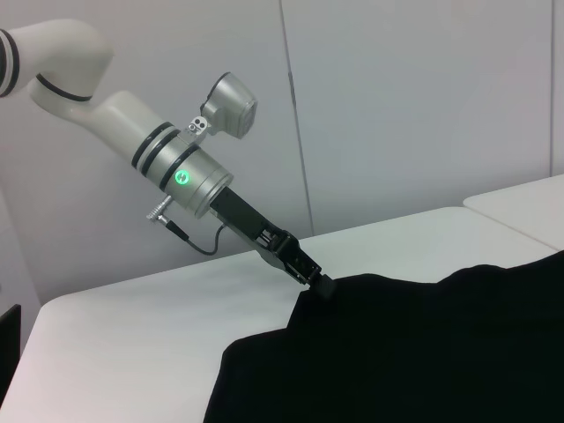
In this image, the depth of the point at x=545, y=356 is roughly 42.2cm.
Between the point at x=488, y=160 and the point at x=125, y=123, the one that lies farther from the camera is the point at x=488, y=160.
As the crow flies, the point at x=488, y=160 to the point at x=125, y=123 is 56.6cm.
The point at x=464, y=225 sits 70.4cm from the camera.
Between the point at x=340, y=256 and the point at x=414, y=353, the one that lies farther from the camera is the point at x=340, y=256.
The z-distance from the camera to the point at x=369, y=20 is 72.9cm.
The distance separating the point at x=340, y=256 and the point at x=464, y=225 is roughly 17.2cm.
